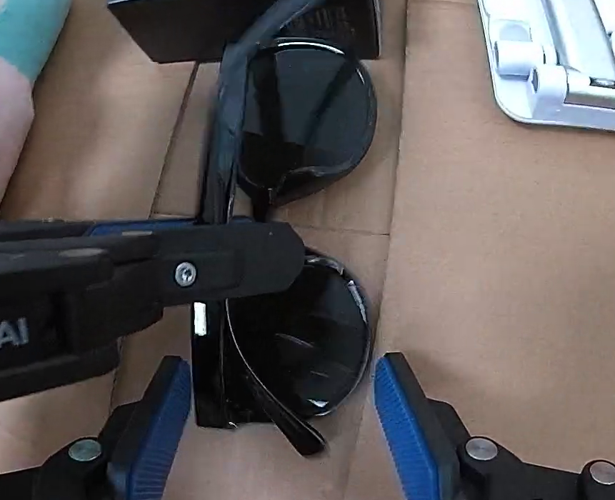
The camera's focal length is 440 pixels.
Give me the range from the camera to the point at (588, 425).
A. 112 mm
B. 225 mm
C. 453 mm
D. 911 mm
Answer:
A.
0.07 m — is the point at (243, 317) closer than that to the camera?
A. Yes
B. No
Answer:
B.
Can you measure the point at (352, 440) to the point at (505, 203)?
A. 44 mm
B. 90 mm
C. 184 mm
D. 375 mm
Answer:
B.
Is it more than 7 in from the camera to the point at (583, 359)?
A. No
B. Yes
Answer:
A.
